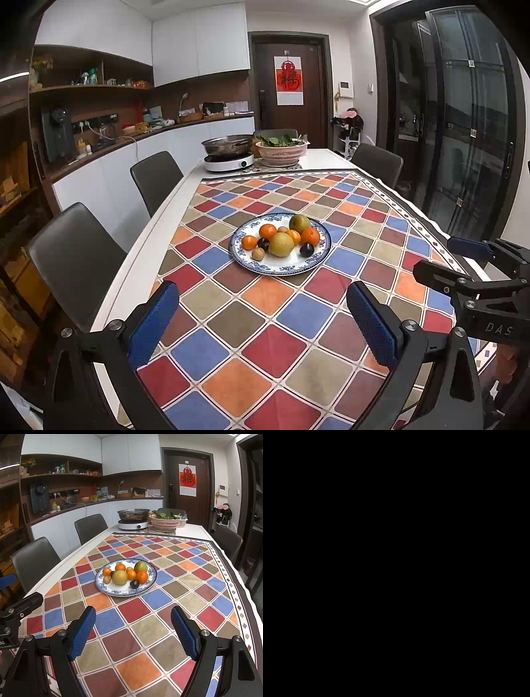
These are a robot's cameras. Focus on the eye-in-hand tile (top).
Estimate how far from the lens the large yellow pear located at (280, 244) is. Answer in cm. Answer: 38.3
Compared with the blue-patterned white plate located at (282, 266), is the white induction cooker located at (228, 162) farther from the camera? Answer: yes
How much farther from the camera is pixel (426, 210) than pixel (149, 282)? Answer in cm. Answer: 90.8
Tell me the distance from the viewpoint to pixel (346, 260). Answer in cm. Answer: 38.1
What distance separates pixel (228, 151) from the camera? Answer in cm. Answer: 87.0
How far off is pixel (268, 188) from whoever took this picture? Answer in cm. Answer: 71.7
